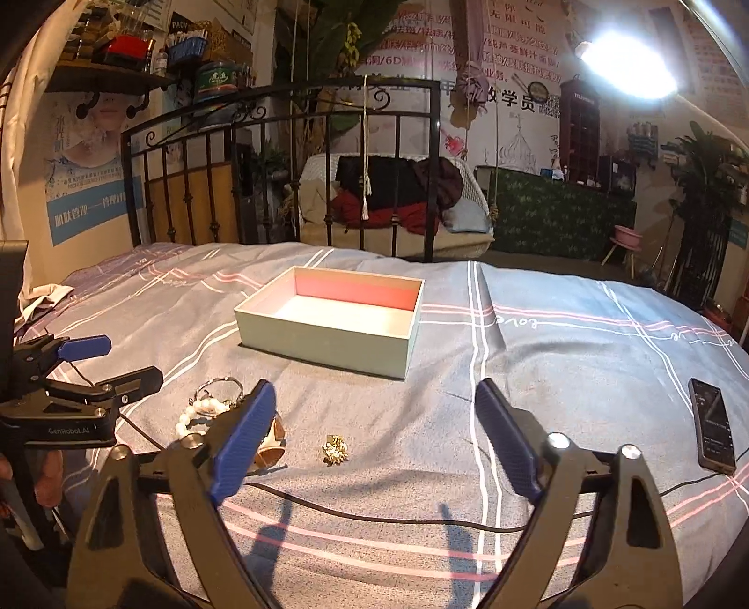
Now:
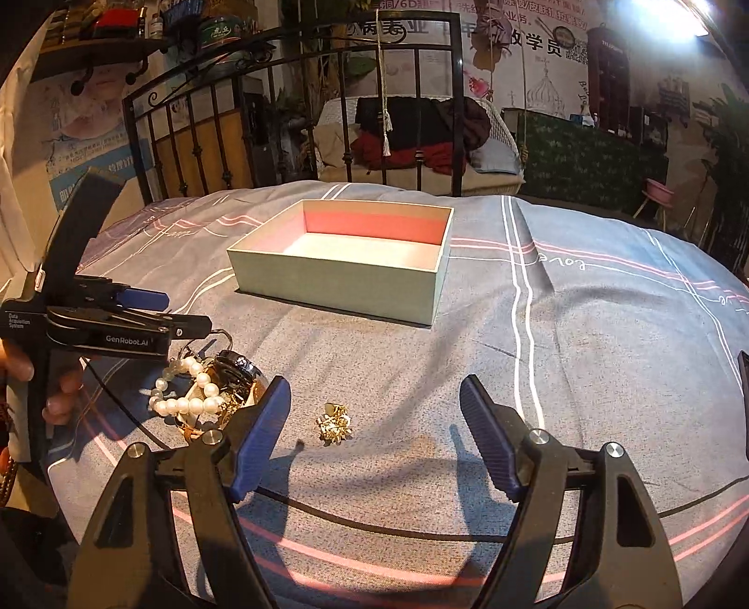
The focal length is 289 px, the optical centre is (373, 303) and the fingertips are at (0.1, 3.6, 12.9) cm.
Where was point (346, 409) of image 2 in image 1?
[343, 439]
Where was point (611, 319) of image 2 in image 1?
[556, 367]
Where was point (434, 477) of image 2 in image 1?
[410, 483]
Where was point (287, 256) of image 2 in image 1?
[287, 321]
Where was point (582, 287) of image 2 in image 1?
[531, 343]
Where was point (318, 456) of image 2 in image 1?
[326, 471]
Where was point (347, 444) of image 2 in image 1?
[345, 464]
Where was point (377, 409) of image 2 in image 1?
[365, 439]
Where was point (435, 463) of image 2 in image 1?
[410, 473]
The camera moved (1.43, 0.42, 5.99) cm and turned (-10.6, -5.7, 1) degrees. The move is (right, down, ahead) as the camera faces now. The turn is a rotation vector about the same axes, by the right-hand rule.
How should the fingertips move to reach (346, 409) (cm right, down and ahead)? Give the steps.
Match in image 1: (343, 439)
Lens distortion: too large to triangulate
Estimated depth ≈ 15.6 cm
Right of the camera ≈ -1.5 cm
Down from the camera ≈ 6.0 cm
From the fingertips = (right, down, depth) - fingertips = (-1.5, 6.0, 15.6) - (0.1, 3.6, 12.9) = (-1.6, 2.4, 2.7) cm
If I closed now, would that point be between the fingertips? no
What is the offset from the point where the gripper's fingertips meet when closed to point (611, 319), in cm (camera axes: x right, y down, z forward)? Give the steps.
Match in image 1: (556, 367)
Lens distortion: too large to triangulate
Estimated depth ≈ 19.5 cm
Right of the camera ≈ 21.6 cm
Down from the camera ≈ 1.5 cm
From the fingertips = (right, down, depth) - fingertips = (21.6, 1.5, 19.5) - (0.1, 3.6, 12.9) = (21.5, -2.1, 6.6) cm
If I closed now, would that point be between the fingertips? no
